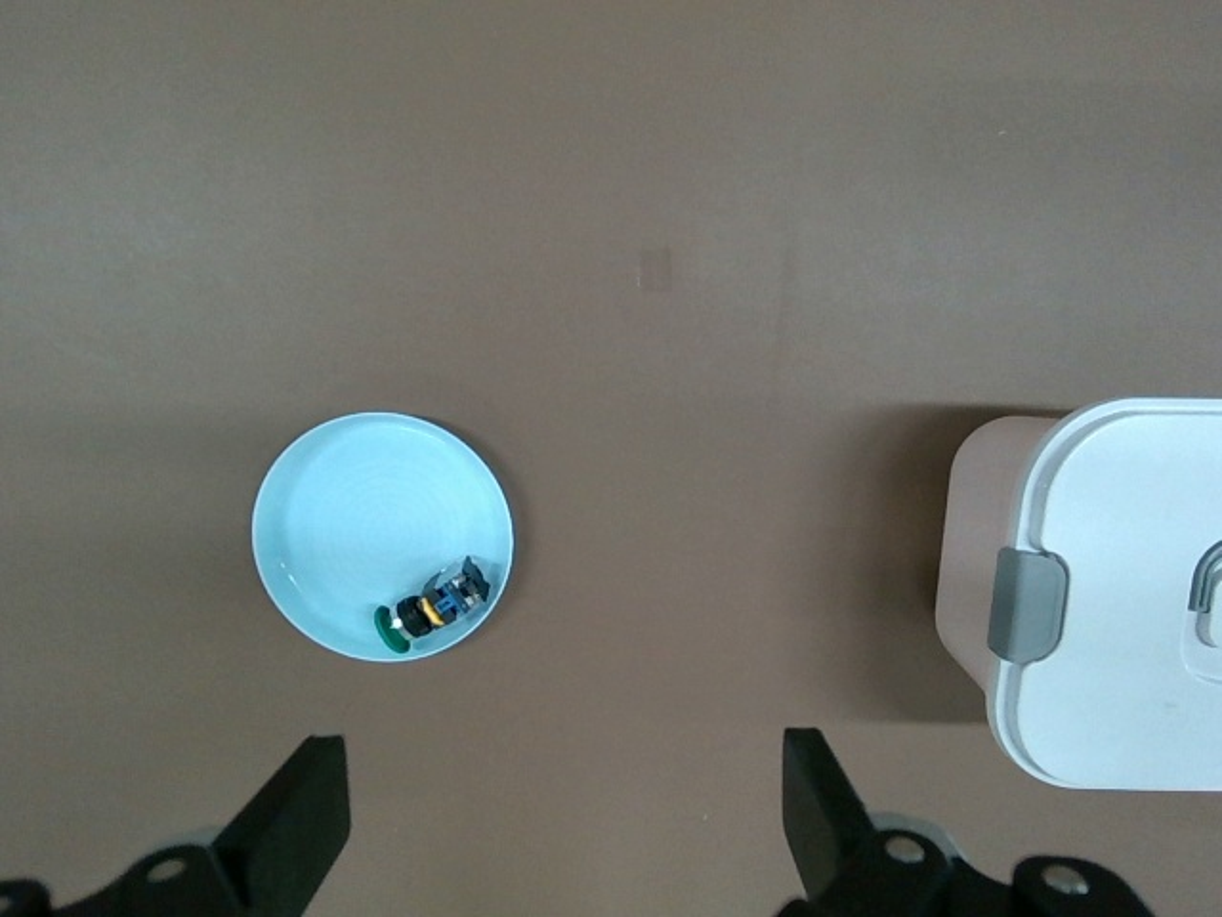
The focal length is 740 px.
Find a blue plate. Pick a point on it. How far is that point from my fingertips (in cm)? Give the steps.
Where the fingertips would meet: at (570, 746), depth ≈ 16.4 cm
Blue plate: at (379, 497), depth ≈ 53.8 cm
Forward = object depth - fingertip depth = 53.8 - 16.4 = 37.4 cm
Right of the fingertips ≈ -16.3 cm
Down from the fingertips ≈ -4.0 cm
Total distance = √(forward² + right² + down²) = √(37.4² + (-16.3)² + (-4.0)²) = 41.0 cm
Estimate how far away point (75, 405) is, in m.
0.519
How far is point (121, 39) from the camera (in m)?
0.481
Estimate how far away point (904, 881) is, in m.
0.097
